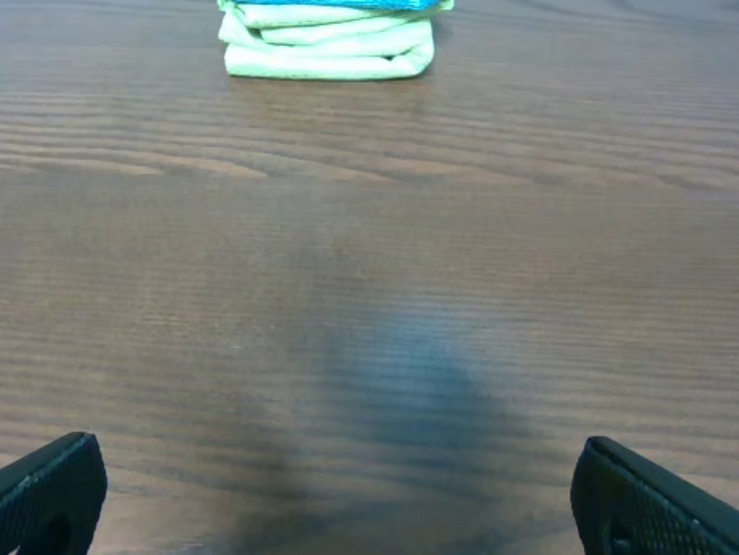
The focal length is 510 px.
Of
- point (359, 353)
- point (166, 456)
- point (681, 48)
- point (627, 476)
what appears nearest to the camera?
point (627, 476)

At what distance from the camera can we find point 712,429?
0.224 m

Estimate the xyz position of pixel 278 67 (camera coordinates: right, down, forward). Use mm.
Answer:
(-63, -145, 351)

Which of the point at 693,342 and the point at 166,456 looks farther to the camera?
the point at 693,342

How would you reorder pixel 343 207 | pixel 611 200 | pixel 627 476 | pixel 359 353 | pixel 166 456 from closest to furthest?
pixel 627 476, pixel 166 456, pixel 359 353, pixel 343 207, pixel 611 200

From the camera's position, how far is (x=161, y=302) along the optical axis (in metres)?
0.240

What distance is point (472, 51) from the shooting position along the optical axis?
40.1cm

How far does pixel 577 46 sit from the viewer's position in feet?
1.371

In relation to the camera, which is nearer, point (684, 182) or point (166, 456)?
point (166, 456)

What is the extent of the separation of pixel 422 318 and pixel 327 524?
101 millimetres

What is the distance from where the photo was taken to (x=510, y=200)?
0.302m

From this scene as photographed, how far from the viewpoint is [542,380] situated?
23.2cm

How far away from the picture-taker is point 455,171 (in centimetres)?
31.3

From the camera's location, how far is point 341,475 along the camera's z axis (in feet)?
0.654

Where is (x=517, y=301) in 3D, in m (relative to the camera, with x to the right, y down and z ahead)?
(0.072, 0.012, 0.258)

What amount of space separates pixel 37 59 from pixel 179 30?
10.6 cm

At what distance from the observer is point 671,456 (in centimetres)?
21.5

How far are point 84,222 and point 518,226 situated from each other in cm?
23.7

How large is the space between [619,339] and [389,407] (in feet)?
0.382

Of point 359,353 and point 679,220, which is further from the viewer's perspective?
point 679,220

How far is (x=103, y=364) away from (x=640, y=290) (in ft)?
0.856

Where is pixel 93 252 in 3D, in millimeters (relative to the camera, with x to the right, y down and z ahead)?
(-142, -13, 255)

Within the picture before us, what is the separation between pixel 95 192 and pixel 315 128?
13.8cm
